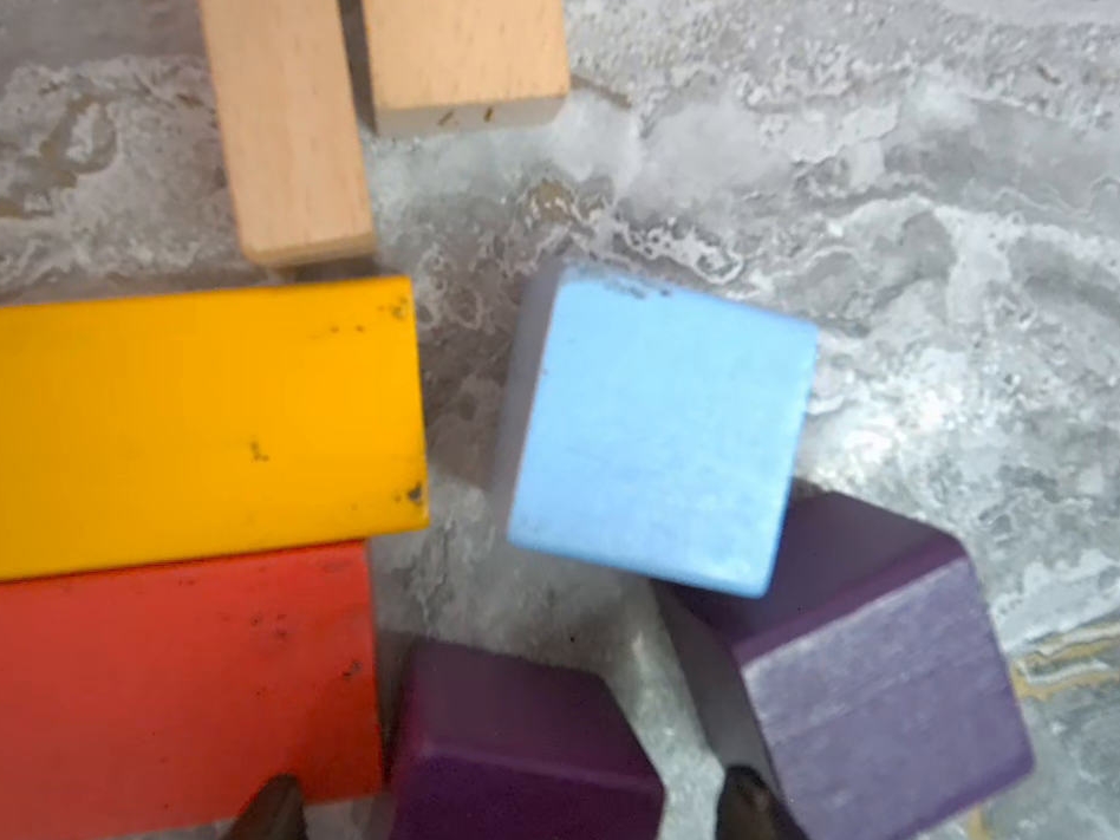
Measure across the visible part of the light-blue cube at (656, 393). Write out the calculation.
Real size ≈ 2.9 cm
Edge pixels: (618, 567), (680, 288)
Size in pixels = √((680 - 618)² + (567 - 288)²) = 286 px
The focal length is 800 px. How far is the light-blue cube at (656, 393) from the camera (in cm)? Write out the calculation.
Distance = focal length · real size / size in pixels = 800 · 2.9 / 286 = 8.1 cm
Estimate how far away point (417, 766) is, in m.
0.09
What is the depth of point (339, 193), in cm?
8.6
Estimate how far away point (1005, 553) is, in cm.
12.5
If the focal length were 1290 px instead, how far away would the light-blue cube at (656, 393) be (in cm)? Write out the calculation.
Distance = focal length · real size / size in pixels = 1290 · 2.9 / 286 = 13.1 cm
